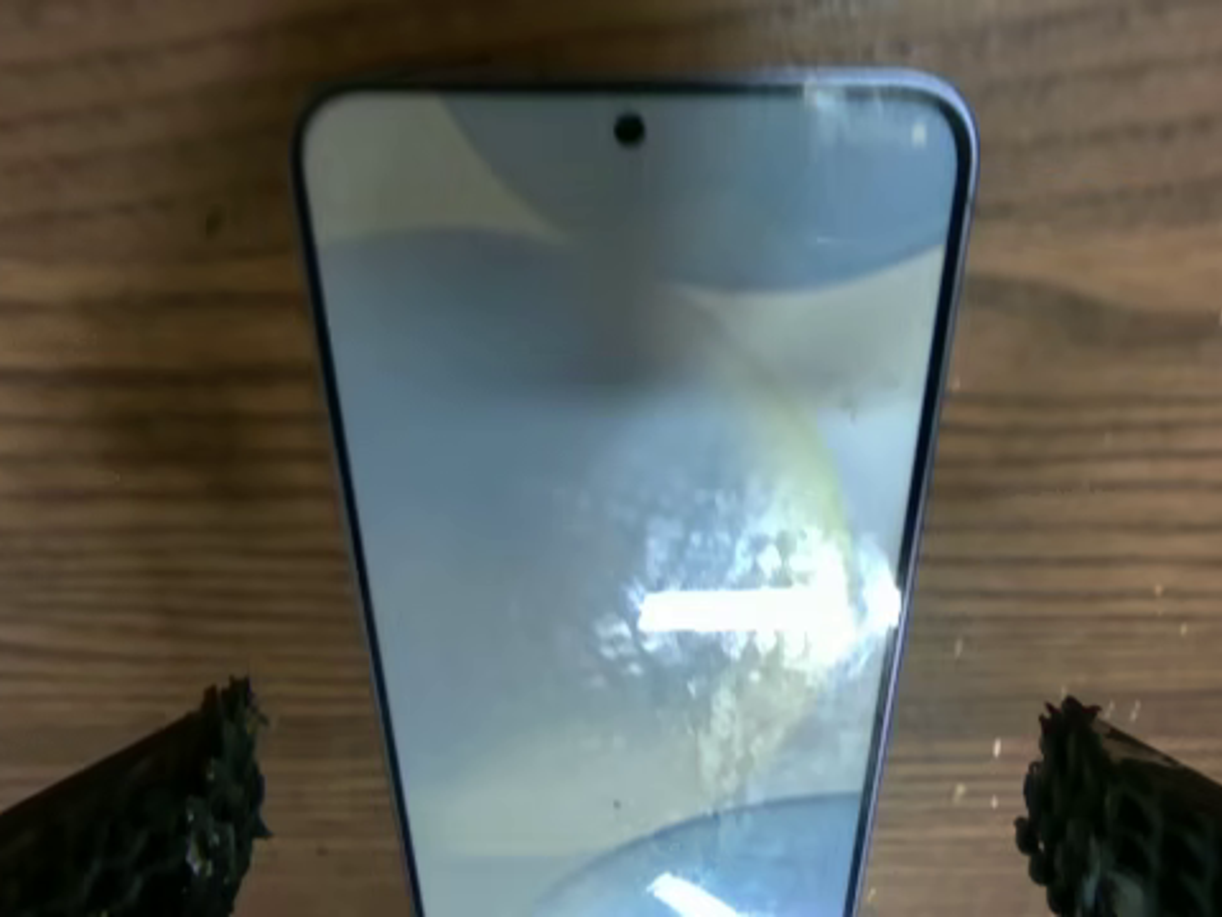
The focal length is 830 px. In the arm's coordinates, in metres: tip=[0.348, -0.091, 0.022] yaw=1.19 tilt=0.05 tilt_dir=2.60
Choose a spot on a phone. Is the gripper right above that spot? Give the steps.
Phone: at (635, 266)
Going straight down, the gripper lands at: (648, 637)
Error right in the picture: about -0.002 m
Error up in the picture: about 0.051 m
Picture right, in the arm's axes = (cos(yaw), sin(yaw)) = (cos(1.19), sin(1.19)) = (0.372, 0.928)
Picture up, in the arm's axes = (-sin(yaw), cos(yaw)) = (-0.928, 0.372)
Move = error right * picture right + error up * picture up = -0.002 * (0.372, 0.928) + 0.051 * (-0.928, 0.372) = (-0.048, 0.017) m
Target = tip + move = (0.348, -0.091) + (-0.048, 0.017) = (0.300, -0.074) m
Length of the move = sqrt((-0.048)^2 + 0.017^2) = 0.051 m
Lined up (within 0.02 m)? 0.051 >= 0.02, so no
